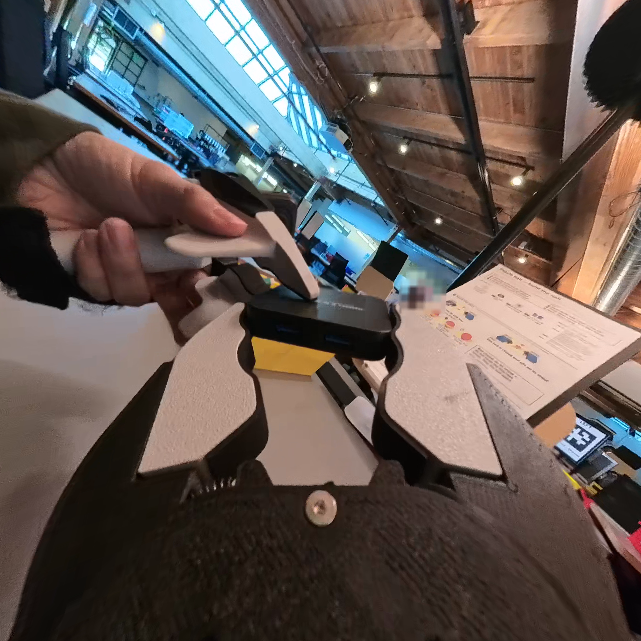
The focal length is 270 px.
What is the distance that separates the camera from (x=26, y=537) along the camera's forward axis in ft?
0.509

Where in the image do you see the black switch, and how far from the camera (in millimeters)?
(318,317), 107 millimeters

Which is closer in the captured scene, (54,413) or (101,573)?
(101,573)

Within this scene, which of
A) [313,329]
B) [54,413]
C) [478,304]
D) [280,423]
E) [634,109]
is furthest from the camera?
[634,109]

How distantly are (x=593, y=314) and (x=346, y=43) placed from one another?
481.2cm

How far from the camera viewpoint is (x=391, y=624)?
0.038 metres

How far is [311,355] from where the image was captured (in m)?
0.527

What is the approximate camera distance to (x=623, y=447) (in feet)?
11.379

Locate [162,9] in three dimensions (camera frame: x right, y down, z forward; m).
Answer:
(-2.688, -5.276, 4.563)

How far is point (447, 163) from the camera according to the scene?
4.781 m

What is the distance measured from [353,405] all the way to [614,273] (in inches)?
156.52

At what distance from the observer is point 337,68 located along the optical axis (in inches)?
181.04

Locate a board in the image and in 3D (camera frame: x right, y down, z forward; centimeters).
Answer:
(520, 340), at (37.9, 3.7, 51.0)

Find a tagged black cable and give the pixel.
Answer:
(357, 413)

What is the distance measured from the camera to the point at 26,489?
171 millimetres

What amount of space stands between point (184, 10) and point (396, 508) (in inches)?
294.23

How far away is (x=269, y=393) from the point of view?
438 mm

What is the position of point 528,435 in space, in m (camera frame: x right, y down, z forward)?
(0.052, 0.029, 0.067)

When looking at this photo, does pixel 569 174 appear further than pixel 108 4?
No

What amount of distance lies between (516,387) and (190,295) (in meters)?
0.516
